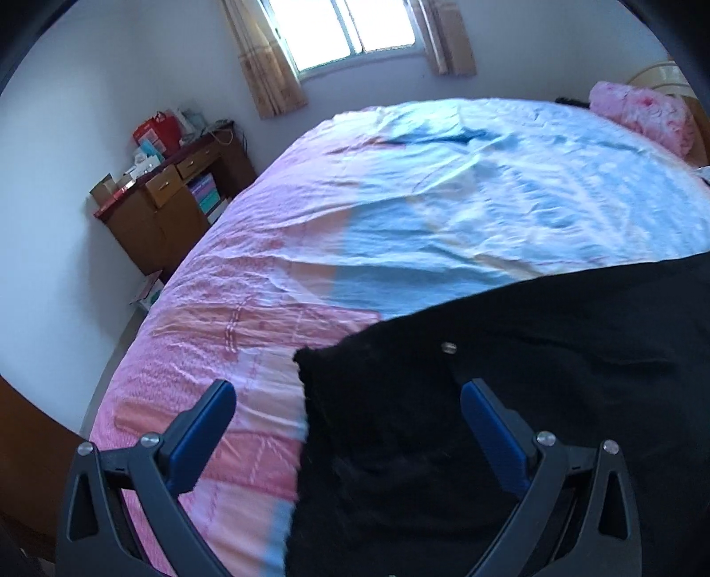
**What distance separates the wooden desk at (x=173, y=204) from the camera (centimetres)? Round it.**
125 centimetres

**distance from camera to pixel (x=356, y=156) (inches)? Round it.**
18 inches

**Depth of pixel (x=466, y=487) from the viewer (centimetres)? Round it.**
11 centimetres

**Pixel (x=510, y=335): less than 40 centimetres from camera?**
Yes

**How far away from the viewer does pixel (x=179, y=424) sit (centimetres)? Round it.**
7 centimetres

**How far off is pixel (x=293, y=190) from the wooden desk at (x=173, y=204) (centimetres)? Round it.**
131 centimetres

